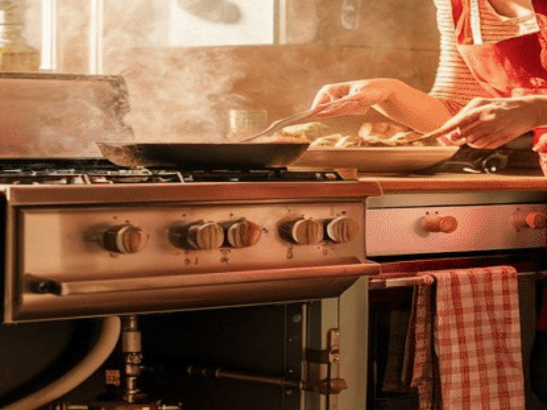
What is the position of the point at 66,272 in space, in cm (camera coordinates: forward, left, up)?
(225, 30, -10)

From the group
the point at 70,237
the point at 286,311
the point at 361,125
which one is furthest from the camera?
the point at 361,125

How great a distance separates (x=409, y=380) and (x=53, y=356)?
2.10 ft

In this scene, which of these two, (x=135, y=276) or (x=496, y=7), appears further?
(x=496, y=7)

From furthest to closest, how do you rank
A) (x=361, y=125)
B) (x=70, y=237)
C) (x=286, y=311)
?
(x=361, y=125) > (x=286, y=311) > (x=70, y=237)

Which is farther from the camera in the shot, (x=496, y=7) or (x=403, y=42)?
(x=403, y=42)

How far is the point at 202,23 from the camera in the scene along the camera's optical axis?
334cm

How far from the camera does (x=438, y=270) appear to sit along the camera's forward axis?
9.15ft

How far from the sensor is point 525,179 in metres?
2.94

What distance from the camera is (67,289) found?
223 centimetres

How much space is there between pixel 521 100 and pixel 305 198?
39 centimetres

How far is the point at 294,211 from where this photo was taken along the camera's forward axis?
8.25 feet

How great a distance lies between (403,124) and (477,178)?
0.61 ft

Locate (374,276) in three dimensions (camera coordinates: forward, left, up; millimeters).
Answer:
(2724, -175, -123)

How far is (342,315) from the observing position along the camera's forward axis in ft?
8.77

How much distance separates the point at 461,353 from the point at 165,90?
938 mm

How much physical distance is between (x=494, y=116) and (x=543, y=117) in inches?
3.2

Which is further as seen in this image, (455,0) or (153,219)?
(455,0)

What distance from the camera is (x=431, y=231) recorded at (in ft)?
9.20

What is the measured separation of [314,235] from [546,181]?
597 millimetres

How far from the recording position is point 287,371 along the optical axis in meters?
2.68

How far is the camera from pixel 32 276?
2225 mm

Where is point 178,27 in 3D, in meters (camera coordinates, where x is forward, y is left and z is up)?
(3.37, 0.20, 0.38)
